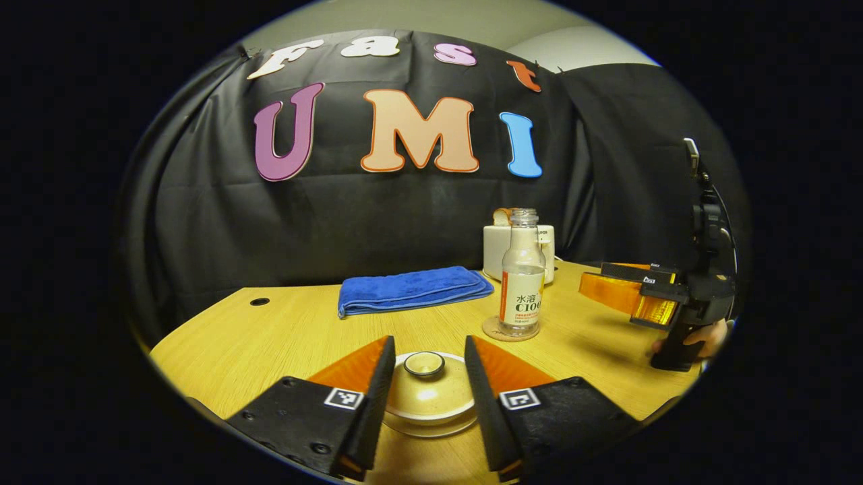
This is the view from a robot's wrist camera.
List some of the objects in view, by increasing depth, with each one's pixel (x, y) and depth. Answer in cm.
1. clear bottle: [523, 265], 24.0 cm
2. round coaster: [490, 326], 29.7 cm
3. colorful decorative letter: [271, 166], 44.8 cm
4. blue towel: [416, 289], 46.7 cm
5. colorful decorative letter: [395, 113], 49.7 cm
6. bread slice: [501, 216], 52.1 cm
7. white toaster: [496, 238], 53.6 cm
8. colorful decorative letter: [524, 164], 62.0 cm

